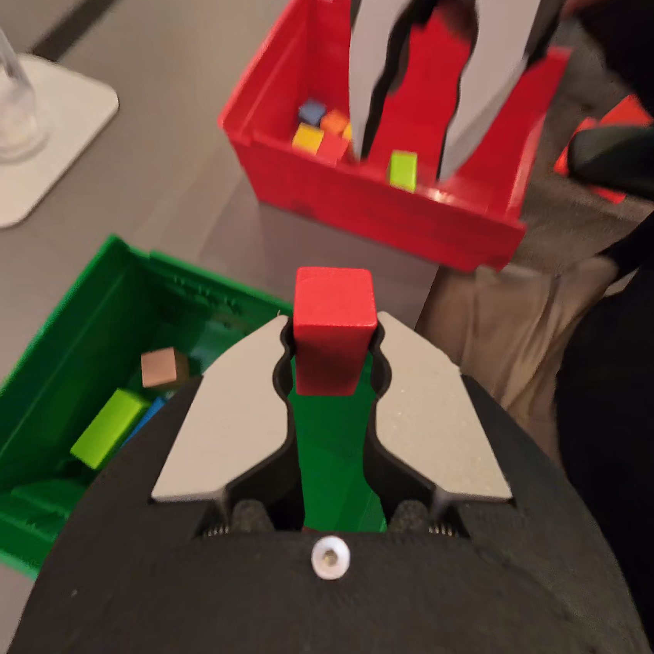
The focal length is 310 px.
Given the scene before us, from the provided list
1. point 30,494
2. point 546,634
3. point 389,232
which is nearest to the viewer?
point 546,634

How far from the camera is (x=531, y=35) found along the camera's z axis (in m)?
0.136

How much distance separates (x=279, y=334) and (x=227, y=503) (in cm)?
5.9

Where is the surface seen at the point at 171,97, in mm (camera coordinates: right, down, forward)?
(-205, -300, 430)

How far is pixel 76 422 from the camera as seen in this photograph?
269mm

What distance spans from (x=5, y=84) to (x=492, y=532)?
0.668 m

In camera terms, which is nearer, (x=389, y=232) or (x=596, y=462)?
(x=596, y=462)

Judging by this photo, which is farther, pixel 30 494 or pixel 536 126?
pixel 536 126

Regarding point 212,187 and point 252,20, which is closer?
point 212,187

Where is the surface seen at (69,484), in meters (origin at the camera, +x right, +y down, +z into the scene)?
(-0.224, 0.138, 0.267)

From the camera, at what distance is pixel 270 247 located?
36.3 centimetres

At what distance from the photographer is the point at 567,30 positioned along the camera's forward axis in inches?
60.34

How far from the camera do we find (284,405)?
8.1cm

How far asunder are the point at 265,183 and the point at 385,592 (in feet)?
1.191

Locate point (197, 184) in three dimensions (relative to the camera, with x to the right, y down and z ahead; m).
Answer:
(-0.157, -0.171, 0.389)

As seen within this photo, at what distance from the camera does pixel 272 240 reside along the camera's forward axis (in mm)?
367

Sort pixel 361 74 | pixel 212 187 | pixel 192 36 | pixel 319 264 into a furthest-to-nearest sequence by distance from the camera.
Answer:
1. pixel 192 36
2. pixel 212 187
3. pixel 319 264
4. pixel 361 74

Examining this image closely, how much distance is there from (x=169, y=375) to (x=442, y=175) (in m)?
0.266

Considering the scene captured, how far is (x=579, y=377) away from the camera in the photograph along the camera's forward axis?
27.8 centimetres

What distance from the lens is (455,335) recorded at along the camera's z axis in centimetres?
35.6

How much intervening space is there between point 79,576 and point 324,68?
0.510 m

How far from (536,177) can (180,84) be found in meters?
1.374

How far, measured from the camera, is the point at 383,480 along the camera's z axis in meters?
0.069
